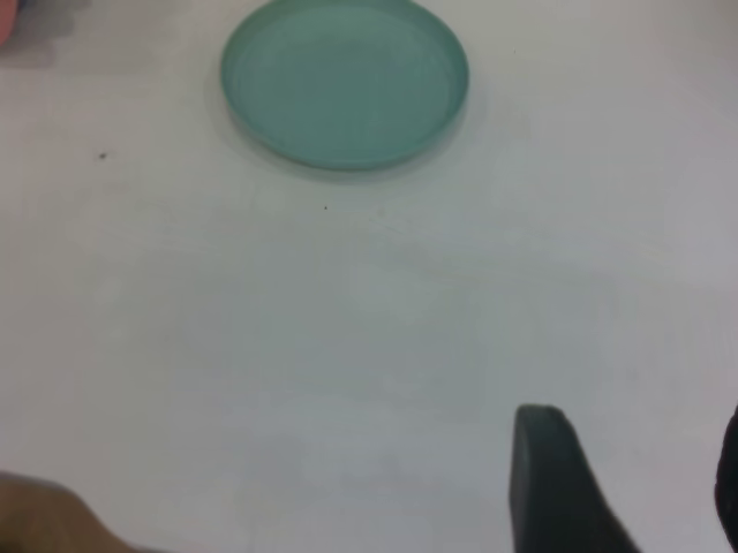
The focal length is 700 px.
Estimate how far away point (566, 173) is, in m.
0.550
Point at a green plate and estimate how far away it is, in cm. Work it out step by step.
Pixel: (339, 83)
Opposite edges: (223, 84), (467, 84)
Apparent size = 467 - 223 = 244 px
True size ≈ 19.9 cm
Depth = focal length × true size / apparent size = 700 × 19.9 / 244 = 57.1 cm
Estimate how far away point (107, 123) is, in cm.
56.1
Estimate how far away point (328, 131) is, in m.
0.558
